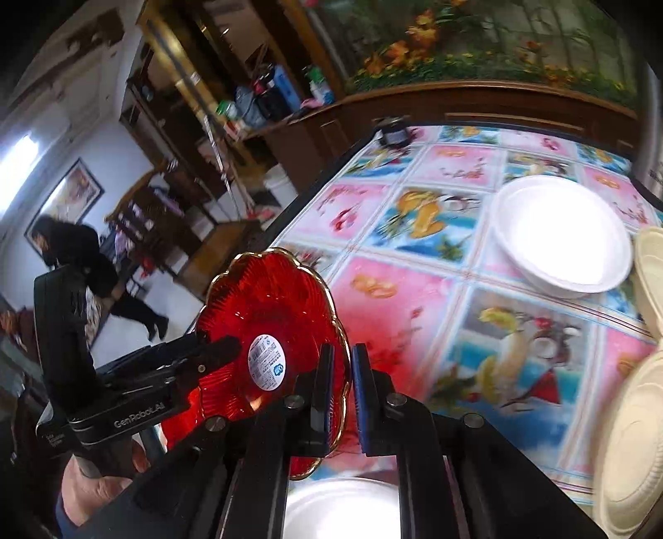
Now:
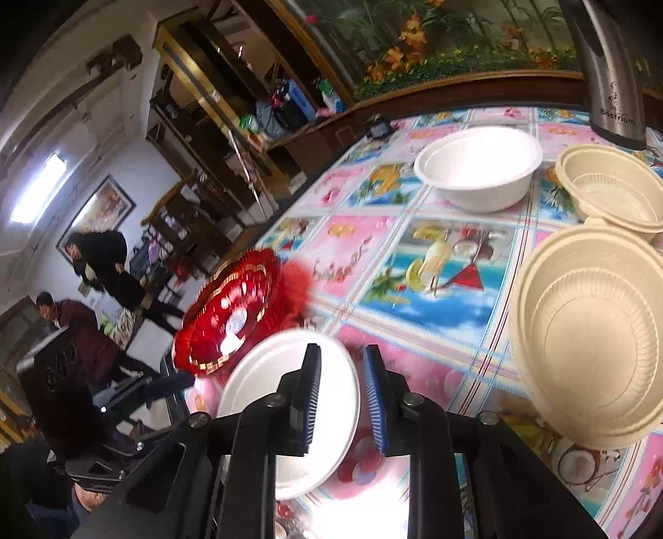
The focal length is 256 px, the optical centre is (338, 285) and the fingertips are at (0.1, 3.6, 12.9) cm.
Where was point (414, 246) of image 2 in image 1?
[481, 334]
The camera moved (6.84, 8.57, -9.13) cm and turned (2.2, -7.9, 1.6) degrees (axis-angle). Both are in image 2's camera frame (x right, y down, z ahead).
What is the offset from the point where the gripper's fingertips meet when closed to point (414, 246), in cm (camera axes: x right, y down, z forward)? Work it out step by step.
Same point in image 1: (481, 334)
Lens distortion: too large to triangulate
Depth ≈ 25.8 cm
Right of the camera ≈ 8.0 cm
Down from the camera ≈ -4.1 cm
Offset = (right, down, depth) − fingertips = (8.0, -4.1, 25.8) − (0.1, 3.6, 12.9) = (7.9, -7.7, 12.9) cm
Would closing now pinch that exact spot? no
